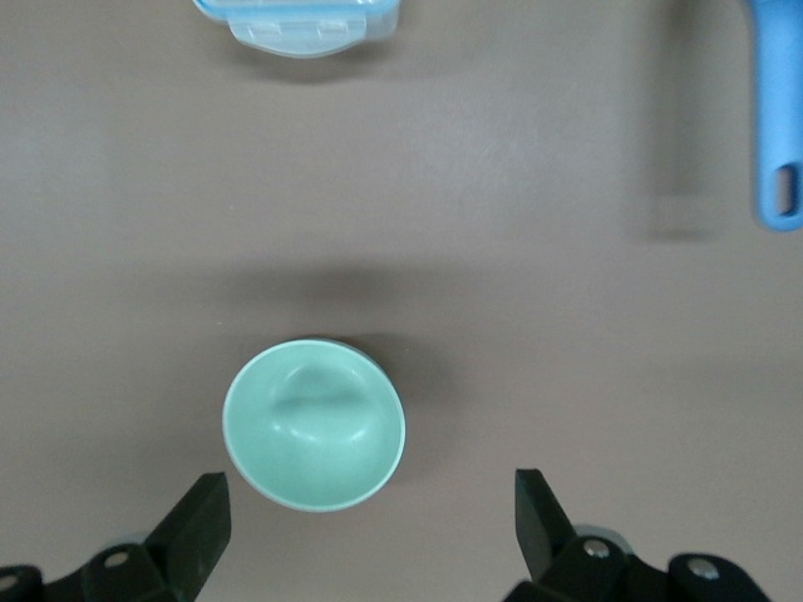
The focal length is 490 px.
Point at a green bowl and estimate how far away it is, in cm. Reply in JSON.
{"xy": [314, 417], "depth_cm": 39.5}
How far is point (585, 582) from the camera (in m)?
0.093
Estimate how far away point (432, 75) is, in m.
0.348
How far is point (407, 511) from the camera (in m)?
0.417
